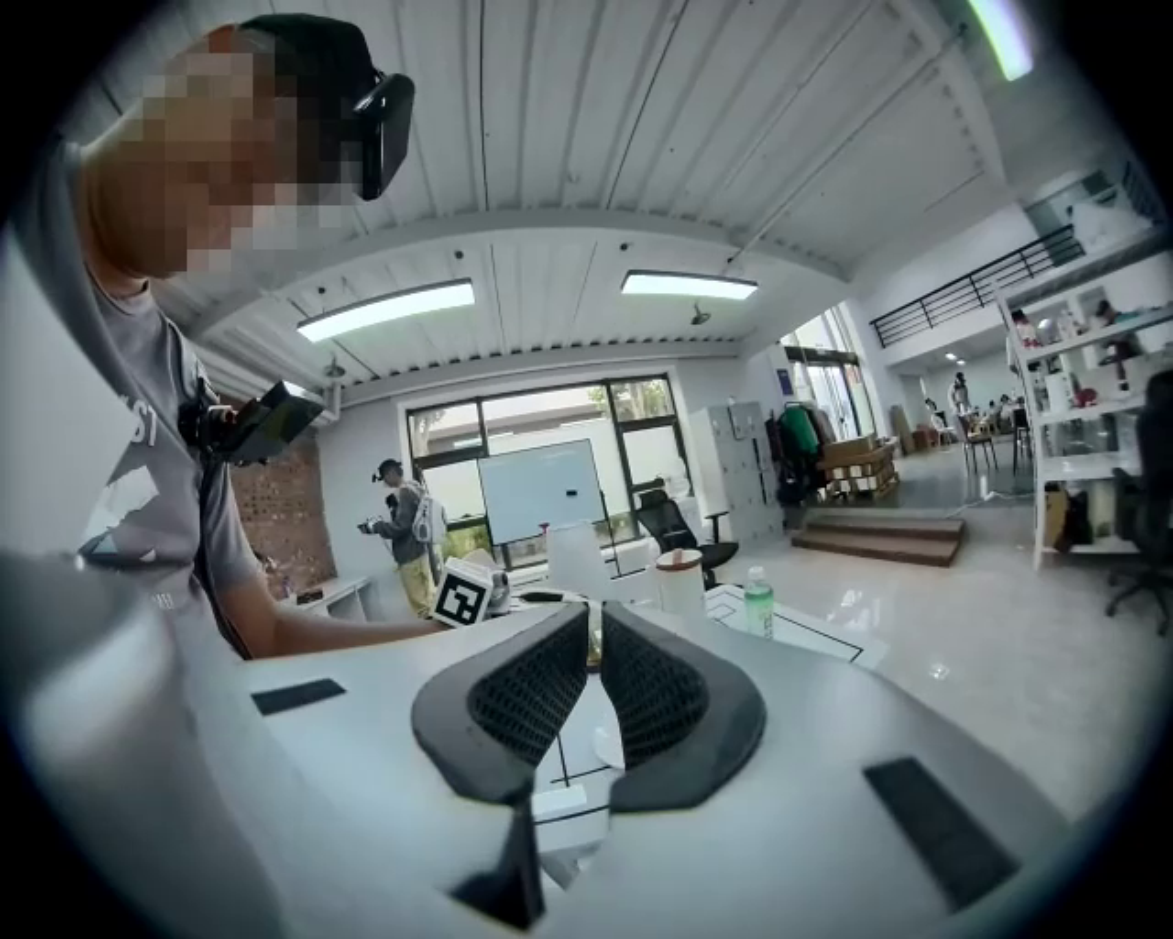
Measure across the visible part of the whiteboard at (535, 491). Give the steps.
Physical size ≈ 118.3 cm
Opposite edges: (484, 502), (597, 479)
Size in pixels = √((597 - 484)² + (502 - 479)²) = 115 px
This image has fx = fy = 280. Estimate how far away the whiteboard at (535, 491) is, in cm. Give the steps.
Depth = focal length × physical size / size in pixels = 280 × 118.3 / 115 = 288.0 cm
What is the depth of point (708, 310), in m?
2.817
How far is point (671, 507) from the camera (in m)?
2.723
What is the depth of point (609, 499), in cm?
353.5
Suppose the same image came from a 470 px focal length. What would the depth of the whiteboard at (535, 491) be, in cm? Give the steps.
Depth = focal length × physical size / size in pixels = 470 × 118.3 / 115 = 483.5 cm
